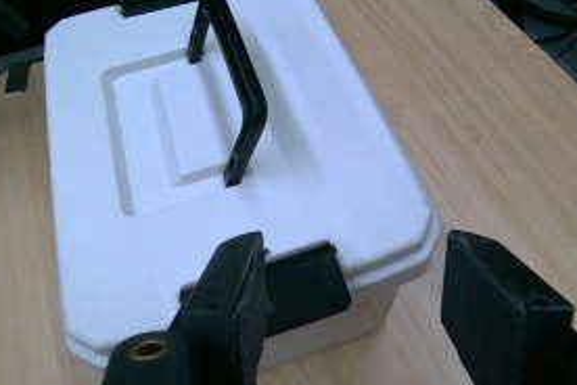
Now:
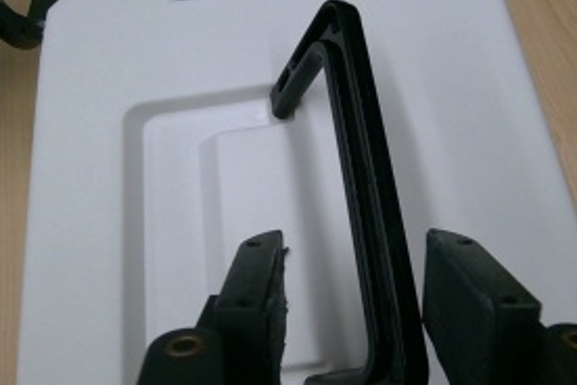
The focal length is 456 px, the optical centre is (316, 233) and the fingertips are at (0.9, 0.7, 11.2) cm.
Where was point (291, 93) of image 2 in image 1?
[197, 45]
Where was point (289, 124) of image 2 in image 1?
[199, 64]
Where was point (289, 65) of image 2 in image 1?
[193, 29]
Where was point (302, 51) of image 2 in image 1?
[197, 17]
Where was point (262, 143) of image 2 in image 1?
[185, 75]
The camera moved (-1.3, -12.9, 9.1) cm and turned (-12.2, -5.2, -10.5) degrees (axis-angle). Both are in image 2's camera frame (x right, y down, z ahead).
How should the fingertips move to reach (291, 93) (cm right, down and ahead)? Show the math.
Match in image 1: (197, 45)
Lens distortion: small
Without the rotation = (197, 45) rotated by (12.2, 5.2, 10.5) degrees = (277, -94)
Parallax in y = -94 - 93 = -187 px
Pixels from centre = -94 - 233 = -327 px
Depth = (focal length * move down - pixels from centre * move ahead) / parallax = (456 * (-12.9) - (-327) * 9.1) / (-187) = (-5882.4 - (-2975.7)) / (-187) = -2906.7 / (-187) = 15.5 cm
Right of the camera = (x - centre x) * depth / focal length = (291 - 316) * 15.5 / 456 = -0.8 cm
Down from the camera = (y - centre y) * depth / focal length = (93 - 233) * 15.5 / 456 = -4.8 cm
Offset = (right, down, depth) - fingertips = (-0.8, -4.8, 15.5) - (0.9, 0.7, 11.2) = (-1.7, -5.5, 4.3) cm
Between the fingers? no
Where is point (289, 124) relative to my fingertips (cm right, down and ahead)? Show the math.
Match in image 1: (199, 64)
Lens distortion: small
Without the rotation = (199, 64) rotated by (12.2, 5.2, 10.5) degrees = (276, -71)
Parallax in y = -71 - 124 = -195 px
Pixels from centre = -71 - 233 = -304 px
Depth = (focal length * move down - pixels from centre * move ahead) / parallax = (456 * (-12.9) - (-304) * 9.1) / (-195) = (-5882.4 - (-2766.4)) / (-195) = -3116 / (-195) = 16.0 cm
Right of the camera = (x - centre x) * depth / focal length = (289 - 316) * 16.0 / 456 = -0.9 cm
Down from the camera = (y - centre y) * depth / focal length = (124 - 233) * 16.0 / 456 = -3.8 cm
Offset = (right, down, depth) - fingertips = (-0.9, -3.8, 16.0) - (0.9, 0.7, 11.2) = (-1.8, -4.5, 4.8) cm
Between the fingers? no
